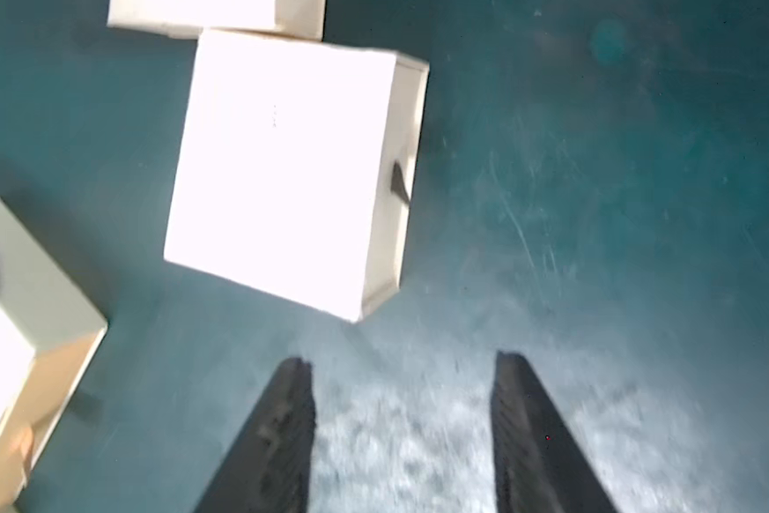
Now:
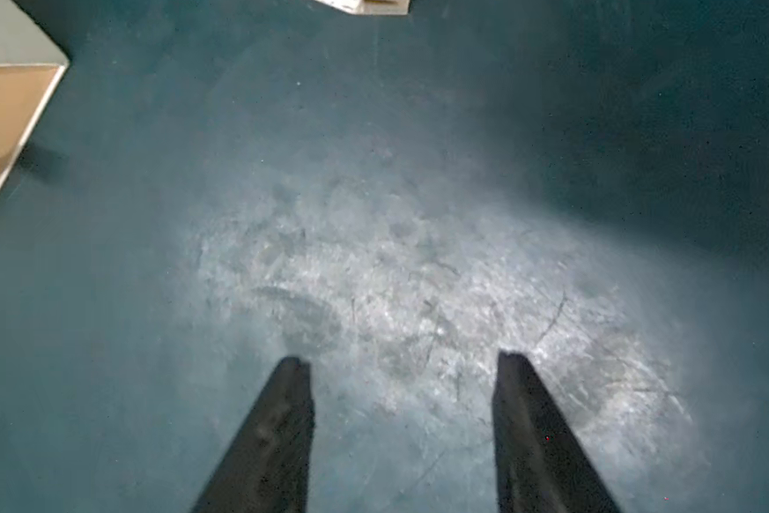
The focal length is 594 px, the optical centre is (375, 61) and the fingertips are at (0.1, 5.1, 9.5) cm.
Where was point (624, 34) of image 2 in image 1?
[558, 299]
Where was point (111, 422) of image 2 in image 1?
out of view
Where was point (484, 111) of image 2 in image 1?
[465, 365]
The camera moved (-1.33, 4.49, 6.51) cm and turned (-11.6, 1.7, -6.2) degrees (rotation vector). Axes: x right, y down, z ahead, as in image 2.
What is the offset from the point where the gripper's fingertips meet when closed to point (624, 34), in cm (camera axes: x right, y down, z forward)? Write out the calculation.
Match in image 1: (558, 299)
Lens distortion: small, but non-square pixels can throw off triangulation
Estimated depth ≈ 14.8 cm
Right of the camera = (x − centre x) × depth / focal length = (624 − 375) × 14.8 / 594 = 6.2 cm
Down from the camera = (y − centre y) × depth / focal length = (34 − 61) × 14.8 / 594 = -0.7 cm
From the fingertips = (right, down, depth) − fingertips = (6.2, -0.7, 14.8) − (0.1, 5.1, 9.5) = (6.1, -5.8, 5.3) cm
Is that point where the fingertips would close? no
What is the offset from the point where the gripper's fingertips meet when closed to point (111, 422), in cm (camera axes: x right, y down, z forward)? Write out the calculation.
Match in image 1: out of view, so can't triangulate
Estimated depth ≈ 20.1 cm
Right of the camera ≈ -9.0 cm
Down from the camera ≈ 11.4 cm
From the fingertips = (right, down, depth) − fingertips = (-9.0, 11.4, 20.1) − (0.1, 5.1, 9.5) = (-9.1, 6.3, 10.6) cm
Is that point where the fingertips would close? no
